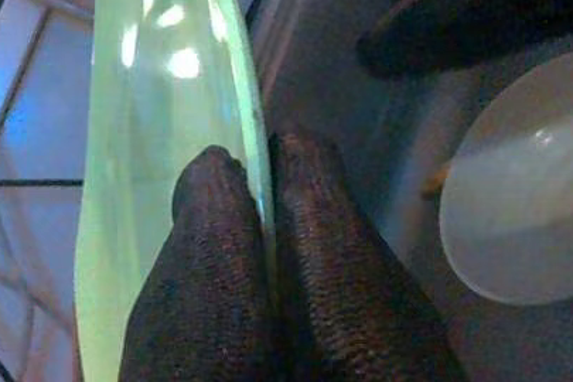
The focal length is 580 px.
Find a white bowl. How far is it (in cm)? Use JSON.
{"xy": [552, 181], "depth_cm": 39.6}
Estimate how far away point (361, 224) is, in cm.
7.2
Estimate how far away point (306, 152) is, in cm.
8.4
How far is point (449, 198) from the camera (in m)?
0.436
